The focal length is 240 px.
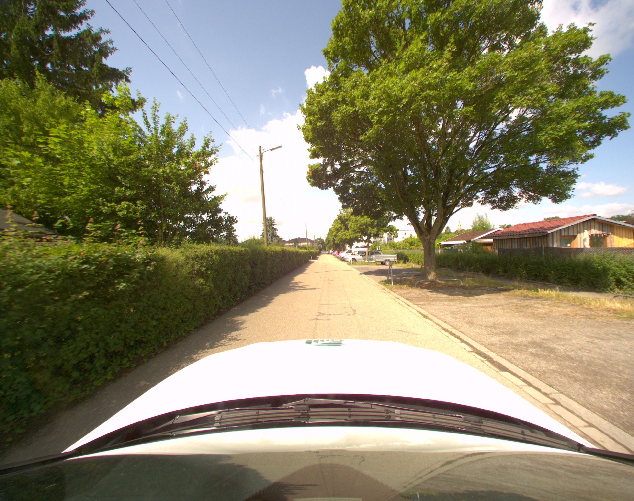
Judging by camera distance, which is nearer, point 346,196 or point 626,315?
point 626,315

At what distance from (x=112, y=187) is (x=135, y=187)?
0.96 m

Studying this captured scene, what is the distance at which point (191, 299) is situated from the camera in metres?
4.59

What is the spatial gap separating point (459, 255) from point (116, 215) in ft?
59.7

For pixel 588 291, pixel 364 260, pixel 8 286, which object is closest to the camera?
pixel 8 286

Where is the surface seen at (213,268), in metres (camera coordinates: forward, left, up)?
(5.58, 2.53, -0.46)

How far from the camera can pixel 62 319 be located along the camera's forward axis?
253 centimetres

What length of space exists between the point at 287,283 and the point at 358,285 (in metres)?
3.29

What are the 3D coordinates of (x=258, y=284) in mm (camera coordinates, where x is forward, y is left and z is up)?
(9596, 2564, -1427)

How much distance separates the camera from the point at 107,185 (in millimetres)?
6695

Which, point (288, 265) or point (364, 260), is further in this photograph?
point (364, 260)

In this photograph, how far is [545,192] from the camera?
8433 millimetres

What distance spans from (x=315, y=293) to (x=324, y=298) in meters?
0.85

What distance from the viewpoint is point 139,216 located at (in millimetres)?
6708

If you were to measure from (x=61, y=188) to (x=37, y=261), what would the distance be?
5.35 meters

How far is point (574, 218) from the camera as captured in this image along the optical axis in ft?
42.5

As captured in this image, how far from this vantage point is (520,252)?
38.9 ft

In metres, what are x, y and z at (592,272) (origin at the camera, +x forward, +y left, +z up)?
(8.18, -9.35, -0.80)

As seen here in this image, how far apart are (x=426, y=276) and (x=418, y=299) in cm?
344

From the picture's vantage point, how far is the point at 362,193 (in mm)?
12188

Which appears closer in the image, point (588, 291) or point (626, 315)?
point (626, 315)

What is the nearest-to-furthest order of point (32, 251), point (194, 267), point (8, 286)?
point (8, 286)
point (32, 251)
point (194, 267)

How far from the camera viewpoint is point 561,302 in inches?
248
